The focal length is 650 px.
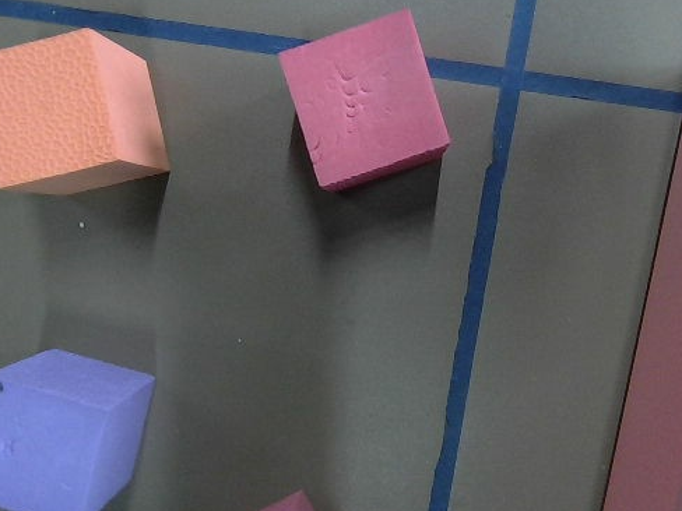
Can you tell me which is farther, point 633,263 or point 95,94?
point 633,263

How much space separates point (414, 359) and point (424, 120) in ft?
0.426

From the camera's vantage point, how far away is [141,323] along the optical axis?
1.159 feet

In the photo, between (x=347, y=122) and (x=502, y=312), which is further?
(x=502, y=312)

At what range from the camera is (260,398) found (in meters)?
0.349

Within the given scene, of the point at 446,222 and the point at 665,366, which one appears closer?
the point at 665,366

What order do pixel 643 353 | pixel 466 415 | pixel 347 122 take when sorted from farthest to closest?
pixel 466 415
pixel 643 353
pixel 347 122

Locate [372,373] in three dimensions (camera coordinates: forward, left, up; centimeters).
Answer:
(34.3, -1.7, -6.3)

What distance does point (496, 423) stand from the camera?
33.8 cm

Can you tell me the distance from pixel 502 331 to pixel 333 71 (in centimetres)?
15.8

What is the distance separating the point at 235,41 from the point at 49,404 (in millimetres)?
200

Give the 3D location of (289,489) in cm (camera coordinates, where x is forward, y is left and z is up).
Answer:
(35.1, 2.7, -12.6)

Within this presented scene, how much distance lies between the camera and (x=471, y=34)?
12.86 inches

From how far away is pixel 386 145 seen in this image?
0.912ft

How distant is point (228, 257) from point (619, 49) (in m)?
0.228

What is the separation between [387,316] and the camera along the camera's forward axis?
1.115 feet

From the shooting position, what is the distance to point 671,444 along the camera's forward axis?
0.261 m

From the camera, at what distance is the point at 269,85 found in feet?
1.111

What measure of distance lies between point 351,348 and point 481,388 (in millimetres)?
71

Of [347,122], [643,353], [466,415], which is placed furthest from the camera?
[466,415]

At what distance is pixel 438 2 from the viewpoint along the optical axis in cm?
32.7

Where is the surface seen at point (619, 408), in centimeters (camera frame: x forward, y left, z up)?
(33.1, -14.4, -7.9)

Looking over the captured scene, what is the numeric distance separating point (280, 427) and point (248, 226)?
109 mm
